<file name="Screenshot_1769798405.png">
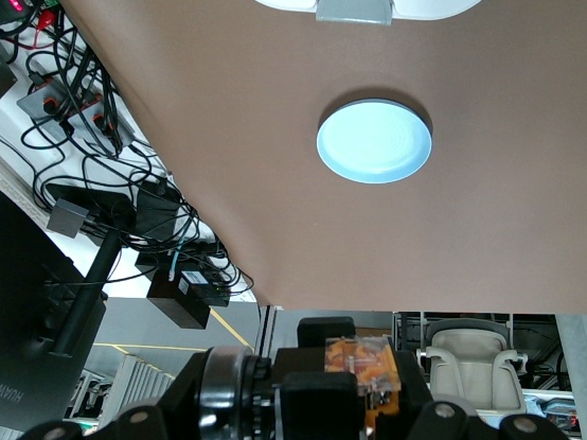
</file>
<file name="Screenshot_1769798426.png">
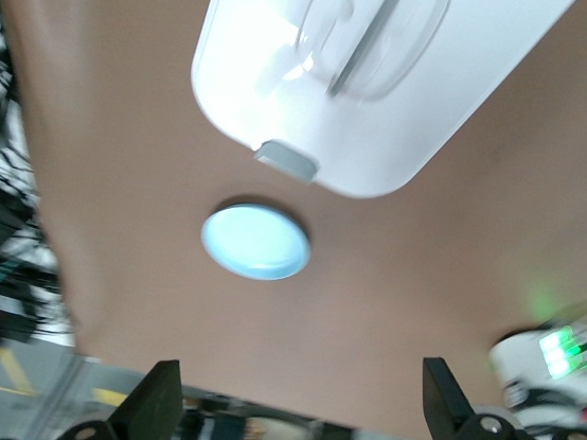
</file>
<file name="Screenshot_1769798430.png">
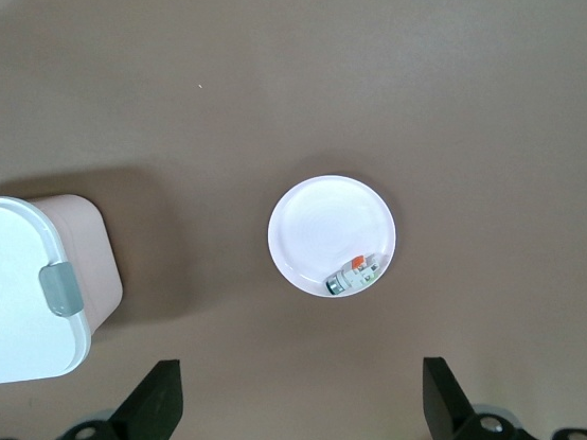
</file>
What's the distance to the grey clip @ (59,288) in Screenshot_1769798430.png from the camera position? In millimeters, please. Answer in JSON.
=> {"estimate_mm": 485}
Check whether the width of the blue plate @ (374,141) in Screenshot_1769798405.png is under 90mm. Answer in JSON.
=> {"estimate": false}
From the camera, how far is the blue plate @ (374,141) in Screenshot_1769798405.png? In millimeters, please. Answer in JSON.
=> {"estimate_mm": 691}
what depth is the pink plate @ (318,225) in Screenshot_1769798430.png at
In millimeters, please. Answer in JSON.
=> {"estimate_mm": 602}
